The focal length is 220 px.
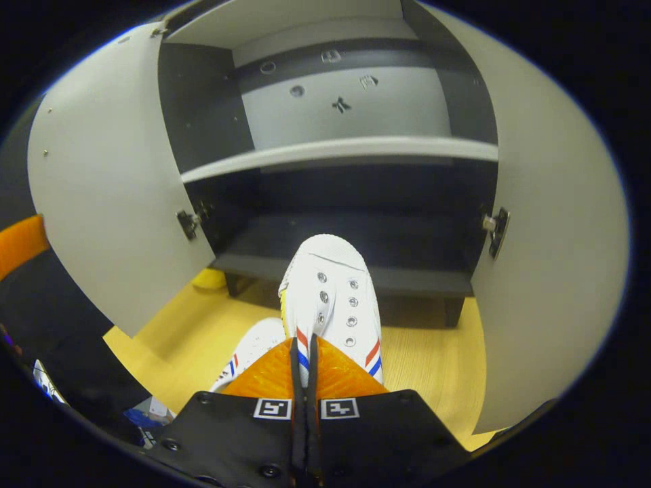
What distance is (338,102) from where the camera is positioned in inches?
15.42

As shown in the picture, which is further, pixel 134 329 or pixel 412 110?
pixel 412 110

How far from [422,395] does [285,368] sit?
0.815 ft

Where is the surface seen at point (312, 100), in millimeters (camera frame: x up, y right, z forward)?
(380, -18, 400)

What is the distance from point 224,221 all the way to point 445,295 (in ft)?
1.388

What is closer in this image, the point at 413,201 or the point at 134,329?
the point at 134,329

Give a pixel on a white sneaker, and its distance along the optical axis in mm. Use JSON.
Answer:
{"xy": [331, 299], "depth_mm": 161}

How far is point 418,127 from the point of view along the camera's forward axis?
38.3cm

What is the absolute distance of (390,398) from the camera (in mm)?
63

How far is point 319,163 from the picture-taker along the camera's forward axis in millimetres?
489

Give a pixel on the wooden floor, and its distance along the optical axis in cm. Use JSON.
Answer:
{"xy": [451, 373], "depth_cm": 22.4}

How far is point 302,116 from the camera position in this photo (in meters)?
0.430

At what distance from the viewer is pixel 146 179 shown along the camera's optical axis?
232 millimetres

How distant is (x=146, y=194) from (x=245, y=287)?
1.040ft

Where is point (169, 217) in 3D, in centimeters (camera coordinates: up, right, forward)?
(5.2, -25.2, 28.3)

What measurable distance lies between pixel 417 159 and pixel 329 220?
260 millimetres

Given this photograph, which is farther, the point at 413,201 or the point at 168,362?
the point at 413,201

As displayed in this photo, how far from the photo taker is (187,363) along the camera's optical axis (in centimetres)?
27.2

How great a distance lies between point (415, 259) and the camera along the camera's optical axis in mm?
310
